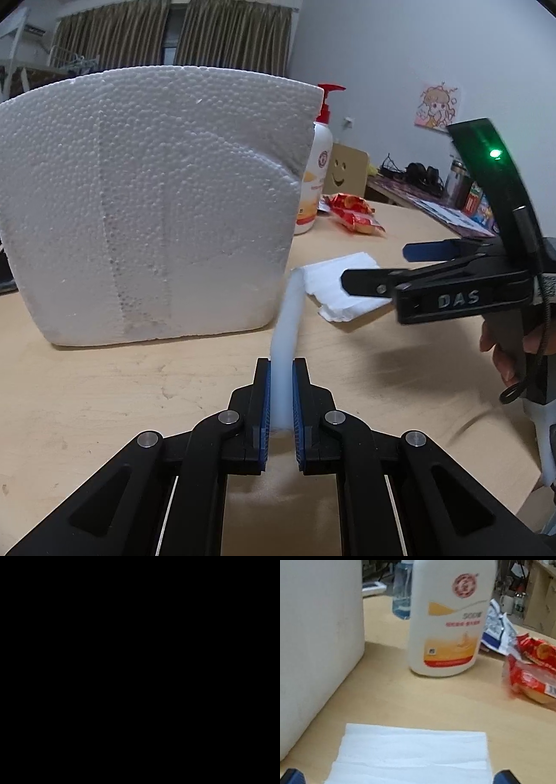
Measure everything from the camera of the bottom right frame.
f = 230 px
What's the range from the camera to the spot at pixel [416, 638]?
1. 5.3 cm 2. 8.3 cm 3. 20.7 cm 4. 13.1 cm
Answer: 3. 20.7 cm
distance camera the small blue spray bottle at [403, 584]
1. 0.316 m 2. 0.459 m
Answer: 1. 0.316 m
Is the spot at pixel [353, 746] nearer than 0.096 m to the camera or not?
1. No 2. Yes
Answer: 1. No
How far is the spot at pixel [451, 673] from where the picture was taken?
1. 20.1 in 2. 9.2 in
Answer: 2. 9.2 in
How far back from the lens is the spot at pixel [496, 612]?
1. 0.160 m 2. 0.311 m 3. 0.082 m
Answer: 2. 0.311 m
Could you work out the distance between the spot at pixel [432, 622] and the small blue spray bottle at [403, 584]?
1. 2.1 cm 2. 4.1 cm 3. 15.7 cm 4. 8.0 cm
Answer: 3. 15.7 cm
